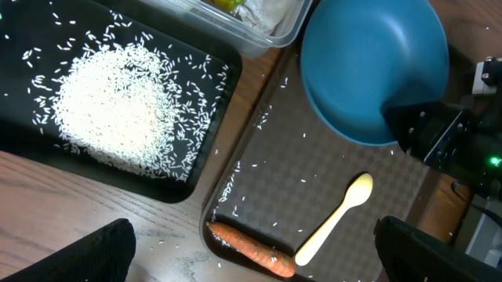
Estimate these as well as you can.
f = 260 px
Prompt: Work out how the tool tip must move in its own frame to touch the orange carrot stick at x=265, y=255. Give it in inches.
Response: 0.7 inches to the right / 7.9 inches down / 6.1 inches forward

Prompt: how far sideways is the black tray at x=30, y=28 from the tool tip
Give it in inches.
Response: 9.4 inches to the left

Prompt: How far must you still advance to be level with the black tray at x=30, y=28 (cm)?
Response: about 22.6 centimetres

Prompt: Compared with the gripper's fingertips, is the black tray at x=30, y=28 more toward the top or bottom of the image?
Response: top

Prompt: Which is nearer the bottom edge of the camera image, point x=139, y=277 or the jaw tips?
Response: point x=139, y=277

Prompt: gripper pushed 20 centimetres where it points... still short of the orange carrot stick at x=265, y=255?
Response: no

